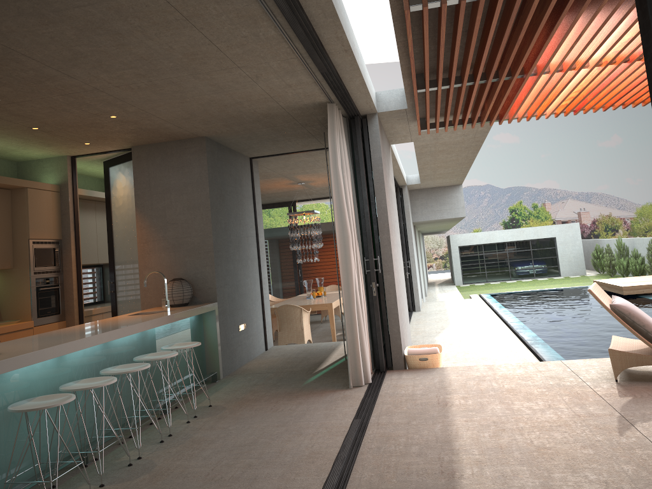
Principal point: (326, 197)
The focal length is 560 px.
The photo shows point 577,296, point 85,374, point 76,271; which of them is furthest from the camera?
point 577,296

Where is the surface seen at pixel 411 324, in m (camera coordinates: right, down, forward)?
(1.84, 2.75, 12.16)

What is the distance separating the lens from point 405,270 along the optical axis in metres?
14.5

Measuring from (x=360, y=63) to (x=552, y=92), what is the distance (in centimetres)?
232

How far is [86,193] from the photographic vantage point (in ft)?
25.9

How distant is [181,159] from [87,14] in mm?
3654

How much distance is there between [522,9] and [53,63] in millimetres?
3394

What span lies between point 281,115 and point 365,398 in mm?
3136

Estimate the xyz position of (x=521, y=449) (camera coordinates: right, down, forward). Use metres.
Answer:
(1.26, 1.63, 3.64)

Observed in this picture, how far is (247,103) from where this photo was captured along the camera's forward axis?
574 centimetres

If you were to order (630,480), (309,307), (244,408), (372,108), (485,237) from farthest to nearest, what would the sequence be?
(485,237) → (309,307) → (372,108) → (244,408) → (630,480)

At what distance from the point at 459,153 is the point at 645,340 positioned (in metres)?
5.81

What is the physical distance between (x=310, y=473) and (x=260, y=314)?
4940 mm

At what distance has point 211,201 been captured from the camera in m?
6.99

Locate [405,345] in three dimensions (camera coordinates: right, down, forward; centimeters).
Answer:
(98, 183, 696)

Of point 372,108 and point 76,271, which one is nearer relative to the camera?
point 372,108

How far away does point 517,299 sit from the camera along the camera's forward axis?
49.3 ft

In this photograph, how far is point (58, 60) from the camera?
414 centimetres

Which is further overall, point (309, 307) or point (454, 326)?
point (454, 326)

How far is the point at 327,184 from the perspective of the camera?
43.0ft

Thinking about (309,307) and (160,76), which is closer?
(160,76)

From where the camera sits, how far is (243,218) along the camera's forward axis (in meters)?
8.13

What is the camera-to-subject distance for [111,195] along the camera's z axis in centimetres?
779
